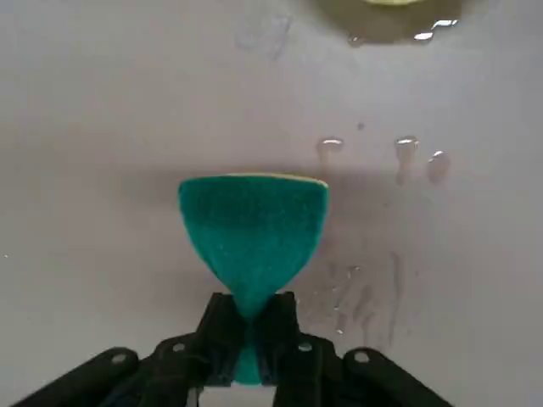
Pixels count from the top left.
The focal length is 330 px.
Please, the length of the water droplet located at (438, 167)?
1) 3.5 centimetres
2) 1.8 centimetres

2

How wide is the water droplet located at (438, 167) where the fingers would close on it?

1.2 centimetres

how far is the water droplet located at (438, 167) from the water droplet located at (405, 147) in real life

2.2 centimetres

